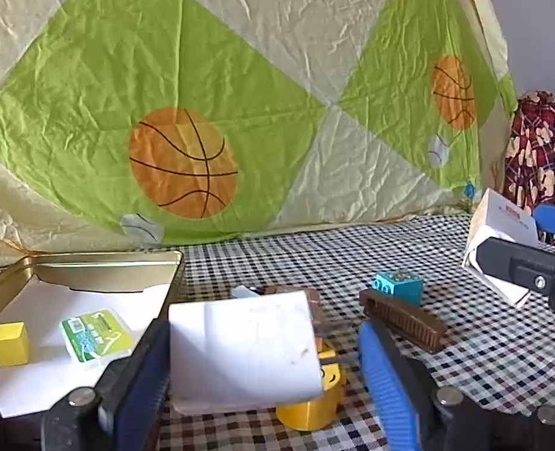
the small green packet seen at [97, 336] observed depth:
23 cm.
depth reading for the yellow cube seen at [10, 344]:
21 cm.
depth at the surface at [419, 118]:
63 cm.
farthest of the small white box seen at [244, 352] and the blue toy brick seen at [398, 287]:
The blue toy brick.
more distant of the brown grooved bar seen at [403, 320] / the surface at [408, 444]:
The brown grooved bar seen at [403, 320].
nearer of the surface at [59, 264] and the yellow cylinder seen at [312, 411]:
The yellow cylinder seen at [312, 411].
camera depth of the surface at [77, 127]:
42 cm.
